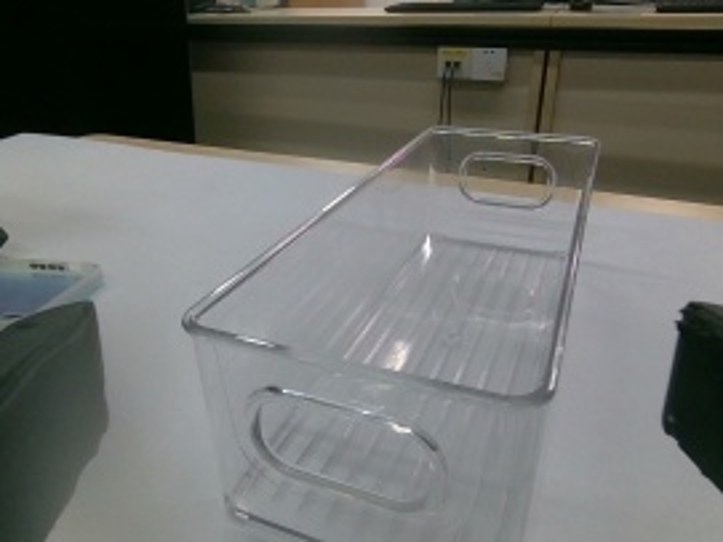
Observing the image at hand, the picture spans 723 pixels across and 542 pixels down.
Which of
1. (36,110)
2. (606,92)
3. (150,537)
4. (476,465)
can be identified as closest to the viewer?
(476,465)

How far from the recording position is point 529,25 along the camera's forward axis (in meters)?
1.100

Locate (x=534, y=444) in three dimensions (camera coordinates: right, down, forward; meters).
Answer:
(0.040, 0.040, 0.136)

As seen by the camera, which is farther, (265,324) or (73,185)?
(73,185)

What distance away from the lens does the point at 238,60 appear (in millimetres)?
1690

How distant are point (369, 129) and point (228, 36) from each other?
18.98 inches

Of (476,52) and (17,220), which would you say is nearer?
(17,220)

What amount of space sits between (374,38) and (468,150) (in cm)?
92.6

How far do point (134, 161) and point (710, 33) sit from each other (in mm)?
944

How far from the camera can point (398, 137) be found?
1.624 m

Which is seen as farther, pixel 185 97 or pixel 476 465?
pixel 185 97

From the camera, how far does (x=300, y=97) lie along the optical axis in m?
1.676

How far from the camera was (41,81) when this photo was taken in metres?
1.157

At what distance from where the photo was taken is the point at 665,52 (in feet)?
3.353

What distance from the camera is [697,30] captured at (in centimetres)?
99.0

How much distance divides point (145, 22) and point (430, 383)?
1.445m

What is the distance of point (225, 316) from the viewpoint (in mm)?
175

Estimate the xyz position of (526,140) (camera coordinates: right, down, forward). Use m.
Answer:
(0.096, -0.076, 0.345)

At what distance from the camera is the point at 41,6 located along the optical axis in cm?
112.7

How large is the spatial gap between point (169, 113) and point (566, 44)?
930 mm

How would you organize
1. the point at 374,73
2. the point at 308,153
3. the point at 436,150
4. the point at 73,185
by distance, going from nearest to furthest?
the point at 436,150 < the point at 73,185 < the point at 374,73 < the point at 308,153

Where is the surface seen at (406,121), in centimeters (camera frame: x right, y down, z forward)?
(12.1, -40.6, 159.5)

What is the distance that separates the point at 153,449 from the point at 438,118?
145.3cm
